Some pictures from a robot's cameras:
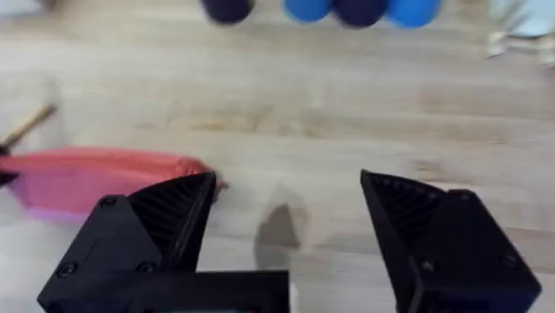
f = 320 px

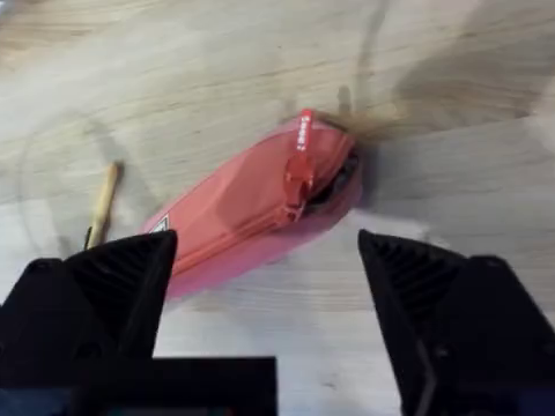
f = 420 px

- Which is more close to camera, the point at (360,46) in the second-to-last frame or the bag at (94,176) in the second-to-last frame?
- the bag at (94,176) in the second-to-last frame
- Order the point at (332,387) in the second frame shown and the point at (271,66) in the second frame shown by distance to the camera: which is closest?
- the point at (271,66) in the second frame shown
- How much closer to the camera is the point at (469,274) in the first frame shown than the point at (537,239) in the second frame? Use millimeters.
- 189 mm
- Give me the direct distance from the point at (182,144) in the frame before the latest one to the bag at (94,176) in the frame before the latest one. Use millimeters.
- 118 mm
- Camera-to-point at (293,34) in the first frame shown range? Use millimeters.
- 471 mm
